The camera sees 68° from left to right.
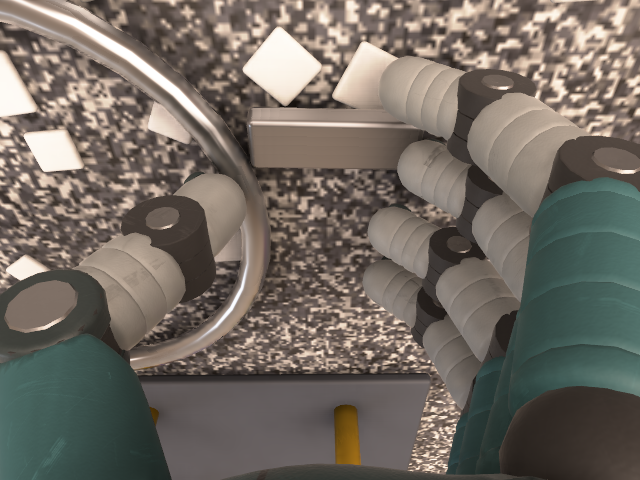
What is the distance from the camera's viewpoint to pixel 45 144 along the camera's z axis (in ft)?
0.474

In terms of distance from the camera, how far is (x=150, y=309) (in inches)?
4.27

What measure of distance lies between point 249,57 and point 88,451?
101 millimetres

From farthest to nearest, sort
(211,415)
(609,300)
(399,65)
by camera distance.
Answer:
(211,415)
(399,65)
(609,300)

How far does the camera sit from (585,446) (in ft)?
0.139

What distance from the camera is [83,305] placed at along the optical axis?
9.6 cm

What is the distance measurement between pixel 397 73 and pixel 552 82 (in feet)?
0.174

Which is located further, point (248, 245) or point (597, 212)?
point (248, 245)

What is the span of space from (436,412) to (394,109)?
19.0cm

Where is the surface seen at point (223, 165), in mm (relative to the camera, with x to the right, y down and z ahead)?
(-28, -22, 138)

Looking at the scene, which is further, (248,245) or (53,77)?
(248,245)

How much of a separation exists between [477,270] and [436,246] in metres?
0.013

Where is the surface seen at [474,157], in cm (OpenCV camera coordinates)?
(3.3, -1.7, 10.1)

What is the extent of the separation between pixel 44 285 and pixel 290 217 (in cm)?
8.4

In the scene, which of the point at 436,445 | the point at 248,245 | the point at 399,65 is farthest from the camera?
the point at 436,445

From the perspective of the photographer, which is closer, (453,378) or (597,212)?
(597,212)

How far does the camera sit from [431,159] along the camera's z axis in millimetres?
126

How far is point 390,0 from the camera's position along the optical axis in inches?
4.77

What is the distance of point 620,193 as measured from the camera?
0.230 feet

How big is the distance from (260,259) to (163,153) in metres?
0.046

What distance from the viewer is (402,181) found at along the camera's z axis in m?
0.134

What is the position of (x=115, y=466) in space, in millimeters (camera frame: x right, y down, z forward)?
(-31, 34, 73)

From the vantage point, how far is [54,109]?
5.51 inches
